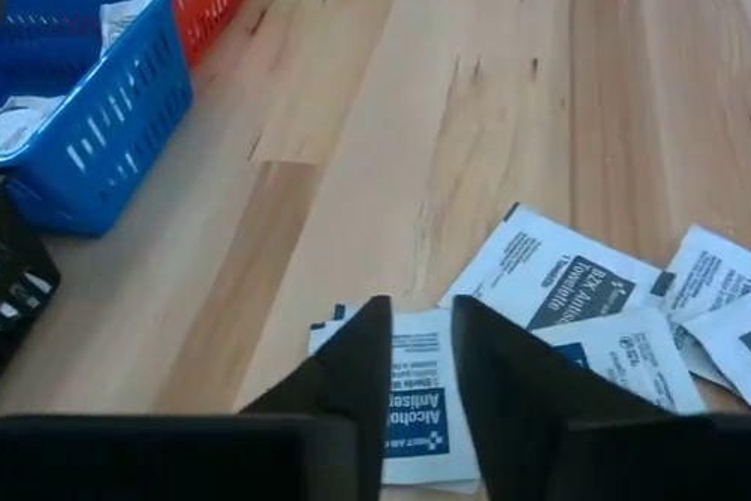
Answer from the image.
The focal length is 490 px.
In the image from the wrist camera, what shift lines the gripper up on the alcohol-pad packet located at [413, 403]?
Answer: left: 0.0 inches; down: 1.5 inches
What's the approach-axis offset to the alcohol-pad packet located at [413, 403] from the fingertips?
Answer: ~0.8 inches
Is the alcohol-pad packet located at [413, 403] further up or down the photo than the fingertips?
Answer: down
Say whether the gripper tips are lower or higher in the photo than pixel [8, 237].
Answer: lower
